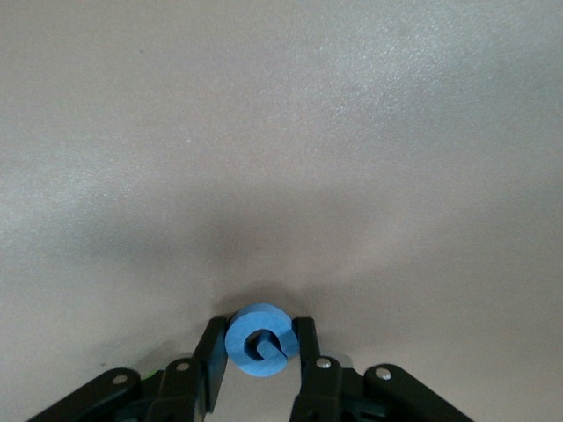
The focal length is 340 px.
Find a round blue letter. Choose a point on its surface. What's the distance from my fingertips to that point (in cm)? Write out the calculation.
Where the fingertips would meet: pixel (261, 336), depth ≈ 16.4 cm
Round blue letter: pixel (261, 341), depth ≈ 14.8 cm
Forward = object depth − fingertip depth = 14.8 − 16.4 = -1.6 cm
Right of the fingertips ≈ 0.1 cm
Down from the fingertips ≈ -0.4 cm
Total distance = √(forward² + right² + down²) = √((-1.6)² + 0.1² + (-0.4)²) = 1.7 cm
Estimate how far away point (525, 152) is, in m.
0.143
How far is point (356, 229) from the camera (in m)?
0.148
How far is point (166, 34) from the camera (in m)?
0.135
